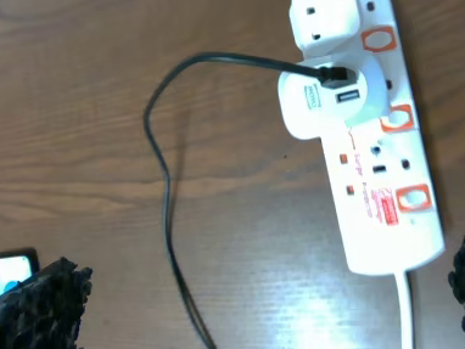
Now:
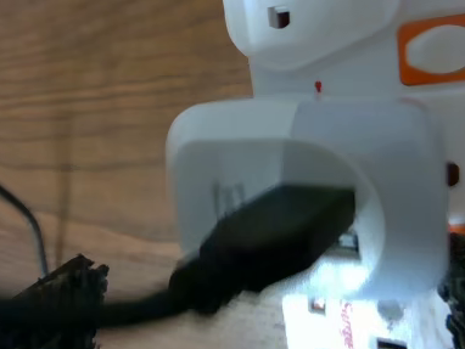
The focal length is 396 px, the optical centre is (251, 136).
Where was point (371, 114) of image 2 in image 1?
[357, 54]
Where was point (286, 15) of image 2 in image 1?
[318, 35]
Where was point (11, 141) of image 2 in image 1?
[141, 138]
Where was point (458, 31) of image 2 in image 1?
[382, 33]
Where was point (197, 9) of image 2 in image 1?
[268, 45]
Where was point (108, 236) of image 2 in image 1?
[211, 182]
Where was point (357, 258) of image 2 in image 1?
[359, 97]
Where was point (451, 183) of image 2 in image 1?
[389, 87]
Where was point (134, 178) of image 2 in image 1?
[230, 140]
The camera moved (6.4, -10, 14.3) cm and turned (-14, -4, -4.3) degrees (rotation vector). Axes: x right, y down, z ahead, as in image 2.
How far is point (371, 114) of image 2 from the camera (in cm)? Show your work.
Match in image 1: (357, 54)
Lens distortion: small
Without the rotation = (357, 54) rotated by (14, 4, 4.3) degrees = (408, -47)
Disparity in y = -47 − 114 = -161 px
Pixels from centre = -47 − 136 = -183 px
Depth = (focal length × move down − pixels from centre × move ahead) / disparity = (396 × (-10) − (-183) × 14.3) / (-161) = (-3960 − (-2616.9)) / (-161) = -1343.1 / (-161) = 8.3 cm
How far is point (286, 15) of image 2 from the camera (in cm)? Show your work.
Match in image 1: (318, 35)
Lens distortion: small
Without the rotation = (318, 35) rotated by (14, 4, 4.3) degrees = (367, -73)
Disparity in y = -73 − 15 = -88 px
Pixels from centre = -73 − 136 = -209 px
Depth = (focal length × move down − pixels from centre × move ahead) / disparity = (396 × (-10) − (-209) × 14.3) / (-88) = (-3960 − (-2988.7)) / (-88) = -971.3 / (-88) = 11.0 cm
